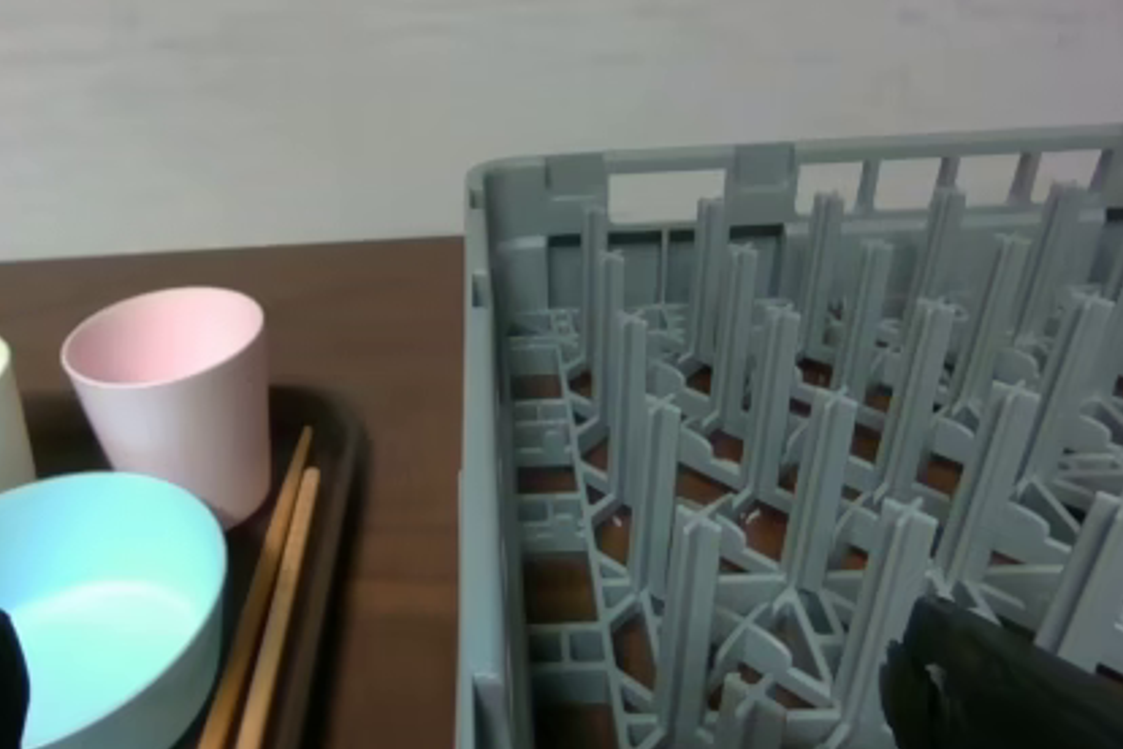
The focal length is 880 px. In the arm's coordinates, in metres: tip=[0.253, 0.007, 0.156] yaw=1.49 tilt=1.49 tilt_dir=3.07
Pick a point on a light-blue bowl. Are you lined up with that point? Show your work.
Light-blue bowl: pixel (90, 552)
Going straight down, the gripper lands: below the picture
Offset right in the picture ≈ -0.149 m
Offset up in the picture ≈ 0.190 m
Picture right, in the arm's axes = (cos(yaw), sin(yaw)) = (cos(1.49), sin(1.49)) = (0.081, 0.997)
Picture up, in the arm's axes = (-sin(yaw), cos(yaw)) = (-0.997, 0.081)
Move = offset right · picture right + offset up · picture up = -0.149 · (0.081, 0.997) + 0.190 · (-0.997, 0.081) = (-0.201, -0.133) m
Target = tip + move = (0.253, 0.007) + (-0.201, -0.133) = (0.052, -0.126) m
Length of the move = √((-0.201)² + (-0.133)²) = 0.241 m
Lined up (within 0.02 m)? 0.241 ≥ 0.02, so no
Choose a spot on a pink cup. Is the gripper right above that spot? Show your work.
Pink cup: pixel (164, 354)
Going straight down, the gripper lands: below the picture
Offset right in the picture ≈ -0.131 m
Offset up in the picture ≈ 0.262 m
Picture right, in the arm's axes = (cos(yaw), sin(yaw)) = (cos(1.49), sin(1.49)) = (0.081, 0.997)
Picture up, in the arm's axes = (-sin(yaw), cos(yaw)) = (-0.997, 0.081)
Move = offset right · picture right + offset up · picture up = -0.131 · (0.081, 0.997) + 0.262 · (-0.997, 0.081) = (-0.272, -0.109) m
Target = tip + move = (0.253, 0.007) + (-0.272, -0.109) = (-0.019, -0.102) m
Length of the move = √((-0.272)² + (-0.109)²) = 0.293 m
Lined up (within 0.02 m)? 0.293 ≥ 0.02, so no
